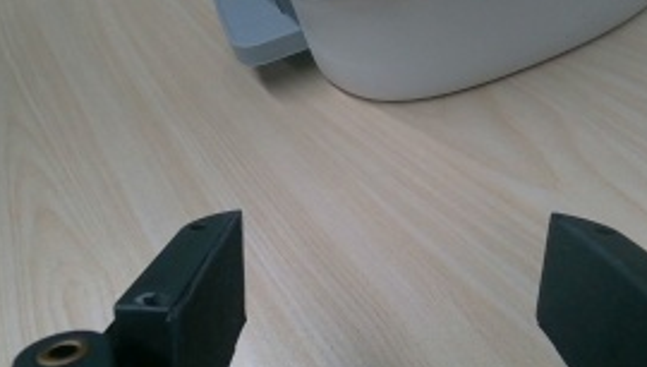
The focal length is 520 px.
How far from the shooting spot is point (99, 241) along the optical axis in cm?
21.8

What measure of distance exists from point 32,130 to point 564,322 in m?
0.28

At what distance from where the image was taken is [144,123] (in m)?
0.26

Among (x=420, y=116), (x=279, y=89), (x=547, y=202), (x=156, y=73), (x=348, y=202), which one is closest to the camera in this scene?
(x=547, y=202)

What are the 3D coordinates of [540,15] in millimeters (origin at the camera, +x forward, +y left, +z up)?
(200, -83, 64)

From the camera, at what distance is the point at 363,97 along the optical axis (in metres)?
0.23

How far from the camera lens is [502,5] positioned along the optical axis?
0.627 ft

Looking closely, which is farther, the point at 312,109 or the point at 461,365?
the point at 312,109

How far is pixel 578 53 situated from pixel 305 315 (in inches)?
6.29

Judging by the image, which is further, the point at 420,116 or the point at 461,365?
the point at 420,116

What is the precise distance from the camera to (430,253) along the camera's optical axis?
0.580 ft

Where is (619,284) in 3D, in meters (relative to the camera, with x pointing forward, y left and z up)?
(0.075, -0.044, -0.015)

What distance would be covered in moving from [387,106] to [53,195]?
158mm

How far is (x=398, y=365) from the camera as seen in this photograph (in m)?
0.15

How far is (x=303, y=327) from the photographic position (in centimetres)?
17.1

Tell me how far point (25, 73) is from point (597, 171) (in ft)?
1.04

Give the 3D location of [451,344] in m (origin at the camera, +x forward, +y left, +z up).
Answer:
(0.155, -0.039, -0.049)

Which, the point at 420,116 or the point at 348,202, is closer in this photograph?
the point at 348,202

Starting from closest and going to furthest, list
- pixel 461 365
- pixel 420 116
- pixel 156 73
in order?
pixel 461 365
pixel 420 116
pixel 156 73

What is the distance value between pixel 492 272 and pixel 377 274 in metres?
0.04

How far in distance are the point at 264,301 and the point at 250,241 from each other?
0.091 feet

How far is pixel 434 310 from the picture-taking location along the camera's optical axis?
0.16 metres

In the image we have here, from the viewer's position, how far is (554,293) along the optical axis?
0.310 ft
